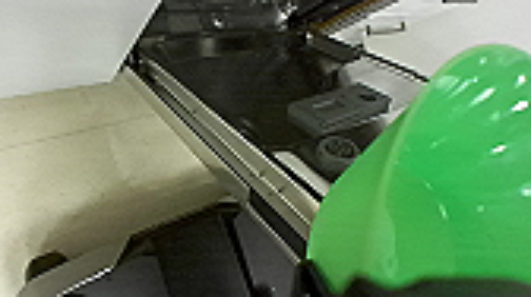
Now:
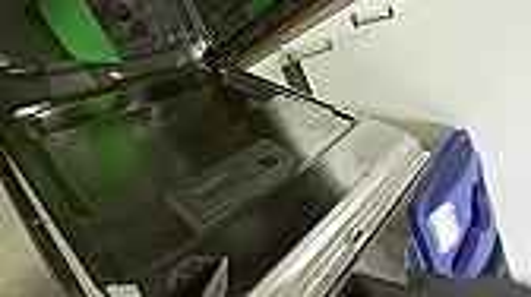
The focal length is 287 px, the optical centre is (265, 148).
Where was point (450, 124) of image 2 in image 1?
hidden
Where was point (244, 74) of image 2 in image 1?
[327, 39]
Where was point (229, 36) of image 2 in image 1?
[315, 4]
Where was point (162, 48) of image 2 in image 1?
[255, 8]
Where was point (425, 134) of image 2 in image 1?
hidden
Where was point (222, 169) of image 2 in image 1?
[332, 96]
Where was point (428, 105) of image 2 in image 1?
hidden
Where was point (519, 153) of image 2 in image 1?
out of view
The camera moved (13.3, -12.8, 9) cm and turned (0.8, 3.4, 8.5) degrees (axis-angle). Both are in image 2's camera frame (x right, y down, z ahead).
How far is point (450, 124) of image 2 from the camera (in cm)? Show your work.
In image 1: hidden, so can't triangulate
Depth by eye ≈ 90.9 cm
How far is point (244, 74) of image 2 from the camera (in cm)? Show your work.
In image 1: (327, 39)
Lens distortion: small
Without the rotation = (327, 39) rotated by (-0.8, -3.4, -8.5) degrees = (293, 38)
Shift in x = 293 - 244 = 49 px
Pixels from centre = 293 - 265 = 28 px
Depth = (focal length * move right - pixels from centre * move ahead) / shift = (287 * 13.3 - 28 * 9) / 49 = (3817.1 - 252) / 49 = 3565.1 / 49 = 72.8 cm
